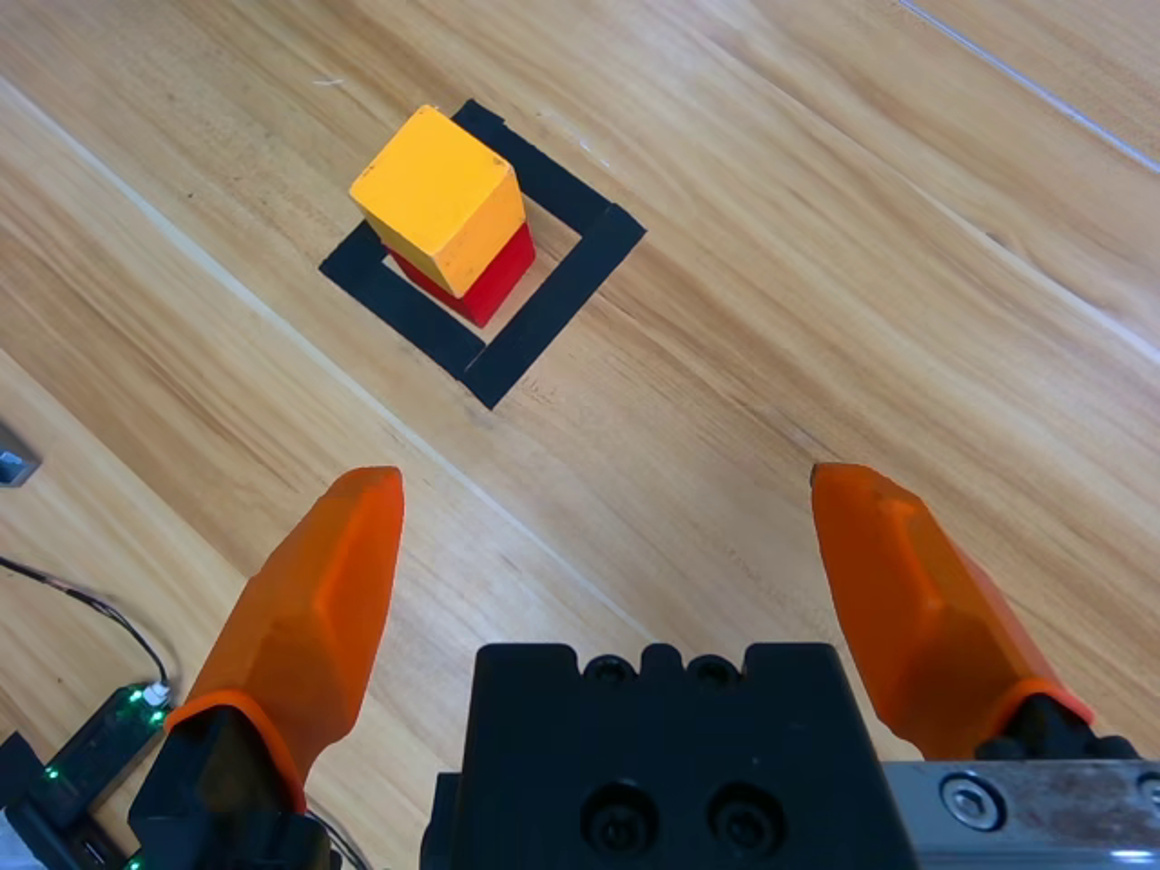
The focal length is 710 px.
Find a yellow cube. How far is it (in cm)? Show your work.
Location: (437, 194)
Edges: (382, 151), (500, 248)
Size in the image = √((500 - 382)² + (248 - 151)²) = 153 px
True size ≈ 5.0 cm
Depth = focal length · true size / size in the image = 710 · 5.0 / 153 = 23.2 cm
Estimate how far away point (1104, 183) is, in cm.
29.5
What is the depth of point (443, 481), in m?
0.295
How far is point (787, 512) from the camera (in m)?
0.285
